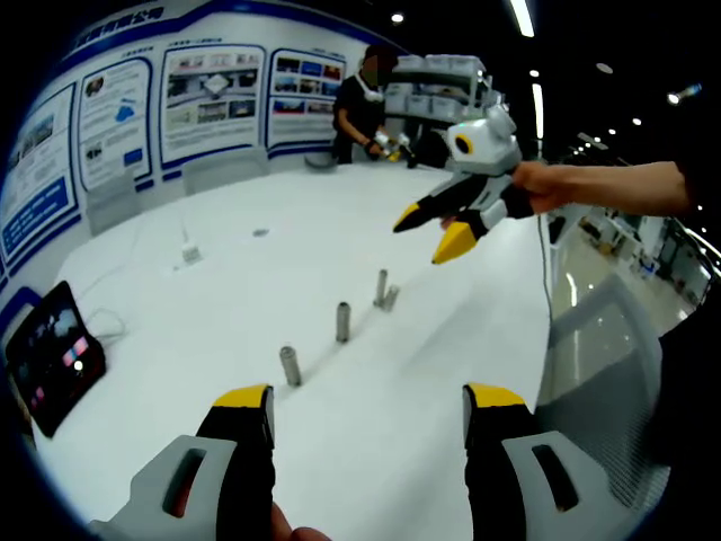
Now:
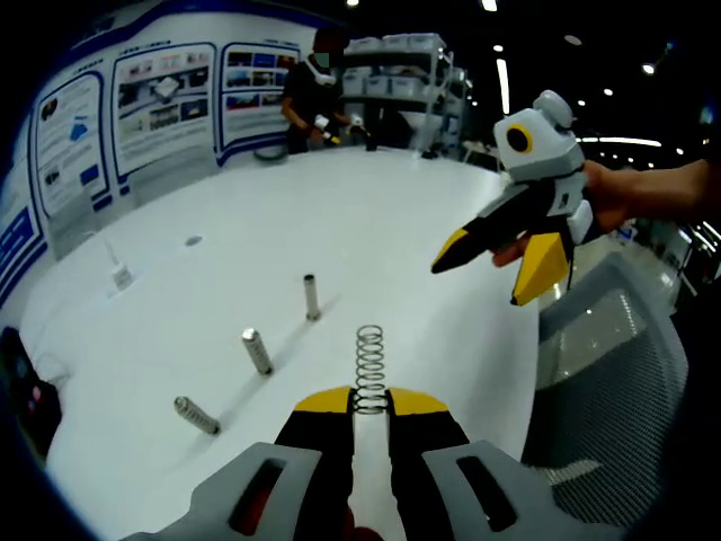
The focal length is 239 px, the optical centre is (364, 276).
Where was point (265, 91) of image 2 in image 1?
[311, 99]
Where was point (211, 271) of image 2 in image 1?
[283, 259]
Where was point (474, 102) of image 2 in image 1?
hidden
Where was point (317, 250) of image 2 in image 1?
[376, 254]
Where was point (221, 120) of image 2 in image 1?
[267, 122]
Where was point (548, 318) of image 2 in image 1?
[557, 326]
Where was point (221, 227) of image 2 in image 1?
[285, 224]
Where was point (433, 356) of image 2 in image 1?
[467, 341]
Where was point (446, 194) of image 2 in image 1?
hidden
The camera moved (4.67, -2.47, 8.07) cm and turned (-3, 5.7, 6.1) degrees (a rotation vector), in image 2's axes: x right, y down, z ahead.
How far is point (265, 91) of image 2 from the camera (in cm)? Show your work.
Match in image 1: (311, 99)
Lens distortion: too large to triangulate
Depth by eye ≈ 168.5 cm
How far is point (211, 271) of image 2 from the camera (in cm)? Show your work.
Match in image 1: (283, 259)
Lens distortion: too large to triangulate
Depth by eye ≈ 31.9 cm
